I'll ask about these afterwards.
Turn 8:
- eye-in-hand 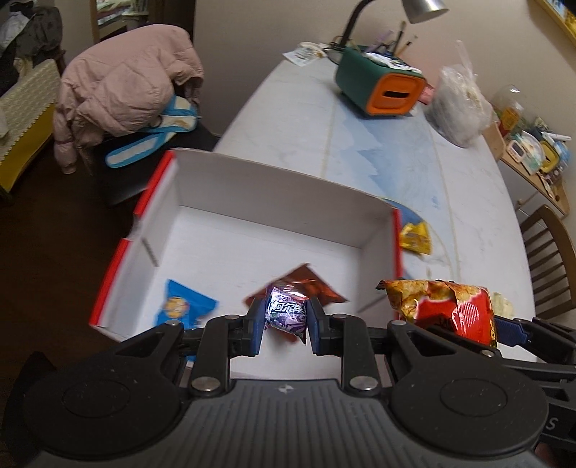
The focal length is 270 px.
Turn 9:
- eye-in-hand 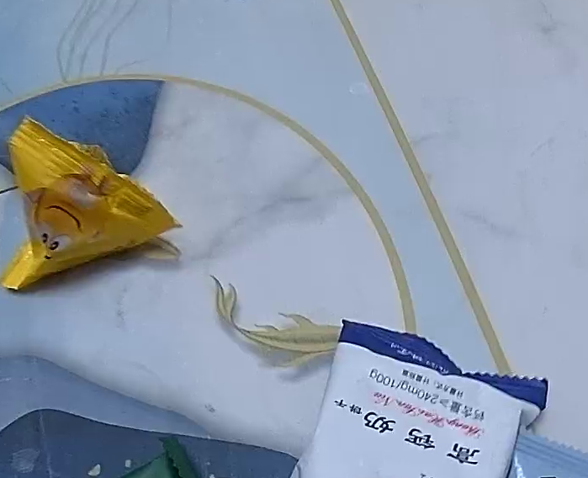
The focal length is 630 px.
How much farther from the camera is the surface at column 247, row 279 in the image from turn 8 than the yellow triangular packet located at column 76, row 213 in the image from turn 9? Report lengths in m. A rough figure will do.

0.14 meters

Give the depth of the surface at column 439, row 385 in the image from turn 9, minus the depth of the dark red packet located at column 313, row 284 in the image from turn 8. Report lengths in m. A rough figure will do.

-0.13 meters

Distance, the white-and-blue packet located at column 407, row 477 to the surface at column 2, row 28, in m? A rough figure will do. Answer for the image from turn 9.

0.29 meters

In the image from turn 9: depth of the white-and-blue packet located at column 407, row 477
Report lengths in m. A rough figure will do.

0.15 meters

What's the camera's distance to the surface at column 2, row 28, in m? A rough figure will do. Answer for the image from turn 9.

0.29 meters

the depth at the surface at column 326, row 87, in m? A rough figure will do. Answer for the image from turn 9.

0.25 meters

